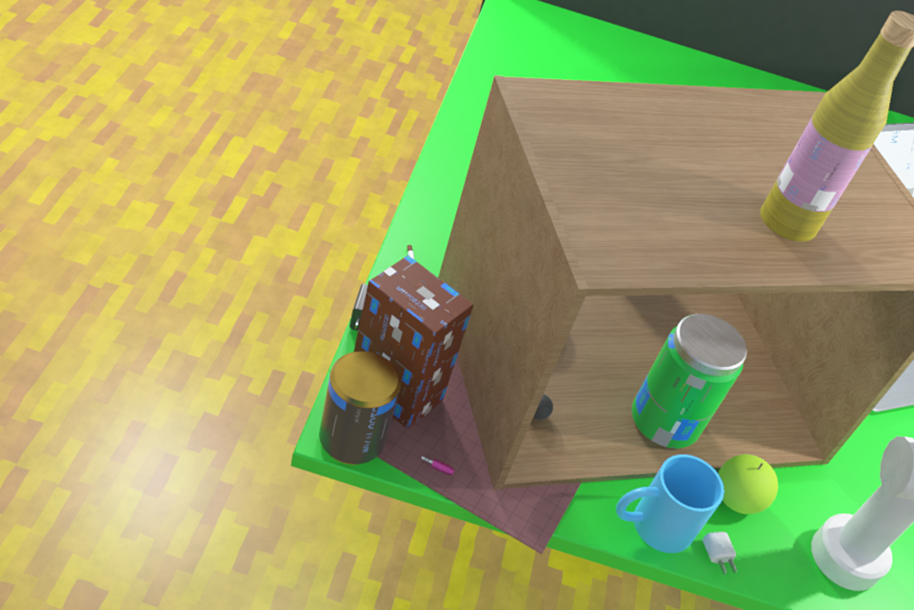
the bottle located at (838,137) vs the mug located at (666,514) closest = bottle
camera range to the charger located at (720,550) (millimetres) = 1115
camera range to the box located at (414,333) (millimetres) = 1060
